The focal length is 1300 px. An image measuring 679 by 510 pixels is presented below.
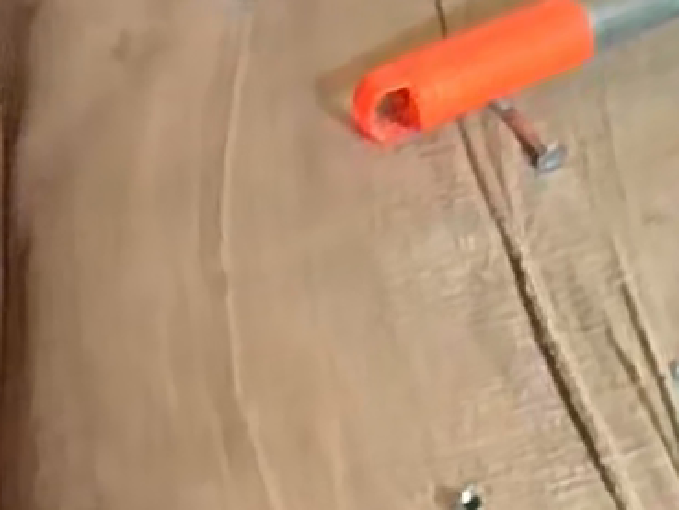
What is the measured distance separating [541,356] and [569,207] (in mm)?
63

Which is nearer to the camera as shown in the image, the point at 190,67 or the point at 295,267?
the point at 295,267

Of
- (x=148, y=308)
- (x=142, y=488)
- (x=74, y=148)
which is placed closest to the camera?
(x=142, y=488)

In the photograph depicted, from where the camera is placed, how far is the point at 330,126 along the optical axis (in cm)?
44.9

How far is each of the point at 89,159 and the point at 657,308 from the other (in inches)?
7.87

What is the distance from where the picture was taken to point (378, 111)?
44.3 centimetres

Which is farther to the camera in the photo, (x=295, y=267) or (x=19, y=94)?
(x=19, y=94)

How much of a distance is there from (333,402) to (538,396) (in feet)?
0.200

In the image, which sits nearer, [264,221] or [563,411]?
[563,411]

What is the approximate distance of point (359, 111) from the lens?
0.444 meters

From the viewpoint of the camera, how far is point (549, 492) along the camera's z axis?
37.1 centimetres

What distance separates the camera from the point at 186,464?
1.227ft

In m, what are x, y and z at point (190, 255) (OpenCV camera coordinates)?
(-0.048, 0.000, 0.420)

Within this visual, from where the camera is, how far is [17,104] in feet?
1.571

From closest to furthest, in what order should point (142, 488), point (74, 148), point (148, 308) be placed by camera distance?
point (142, 488)
point (148, 308)
point (74, 148)

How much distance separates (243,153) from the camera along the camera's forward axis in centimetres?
43.8

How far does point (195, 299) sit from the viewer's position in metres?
0.409

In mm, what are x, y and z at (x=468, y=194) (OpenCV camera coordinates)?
(43, -20, 430)

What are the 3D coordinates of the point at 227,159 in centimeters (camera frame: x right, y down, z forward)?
(-3.8, -3.2, 43.7)

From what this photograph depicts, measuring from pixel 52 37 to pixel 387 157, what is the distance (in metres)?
0.132

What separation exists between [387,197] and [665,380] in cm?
10.7

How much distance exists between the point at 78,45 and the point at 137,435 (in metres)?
0.161

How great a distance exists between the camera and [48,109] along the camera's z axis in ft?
1.529
